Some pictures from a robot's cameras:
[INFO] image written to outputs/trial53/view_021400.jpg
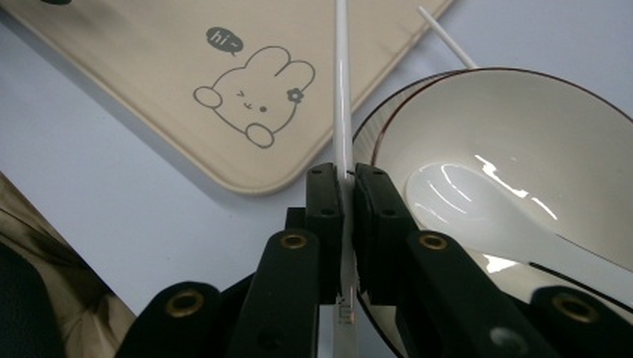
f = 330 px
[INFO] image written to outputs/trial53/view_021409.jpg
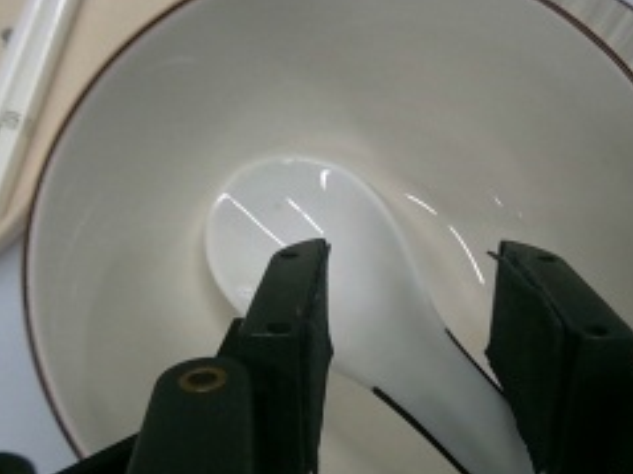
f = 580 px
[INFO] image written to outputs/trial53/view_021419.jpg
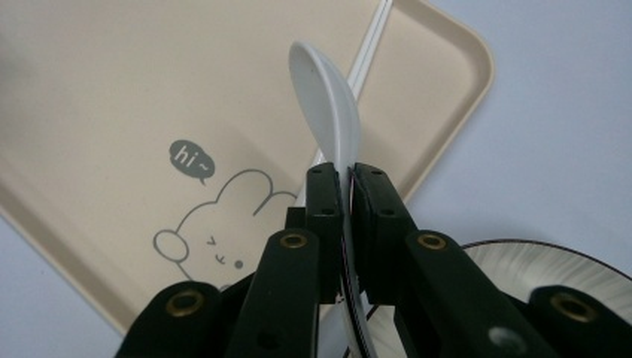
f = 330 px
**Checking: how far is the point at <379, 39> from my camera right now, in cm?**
approx. 22 cm

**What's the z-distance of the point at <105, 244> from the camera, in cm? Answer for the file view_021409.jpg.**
approx. 11 cm

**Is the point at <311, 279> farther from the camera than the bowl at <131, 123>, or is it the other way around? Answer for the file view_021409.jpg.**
the bowl at <131, 123>

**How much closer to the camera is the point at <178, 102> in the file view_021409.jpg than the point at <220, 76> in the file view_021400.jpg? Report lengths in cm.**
11 cm

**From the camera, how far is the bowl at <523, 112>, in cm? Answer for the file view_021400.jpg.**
approx. 15 cm

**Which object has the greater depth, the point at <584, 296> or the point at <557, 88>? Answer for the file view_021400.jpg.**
the point at <557, 88>

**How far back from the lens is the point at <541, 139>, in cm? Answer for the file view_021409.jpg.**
approx. 12 cm

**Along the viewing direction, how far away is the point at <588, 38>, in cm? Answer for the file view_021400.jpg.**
approx. 25 cm

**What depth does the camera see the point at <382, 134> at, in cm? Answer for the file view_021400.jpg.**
approx. 11 cm

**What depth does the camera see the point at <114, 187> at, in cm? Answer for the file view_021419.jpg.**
approx. 19 cm

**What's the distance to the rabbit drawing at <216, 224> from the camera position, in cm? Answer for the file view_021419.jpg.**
approx. 18 cm

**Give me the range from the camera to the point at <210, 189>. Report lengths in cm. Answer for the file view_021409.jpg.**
approx. 14 cm

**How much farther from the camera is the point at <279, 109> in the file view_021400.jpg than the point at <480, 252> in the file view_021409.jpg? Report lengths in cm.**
6 cm

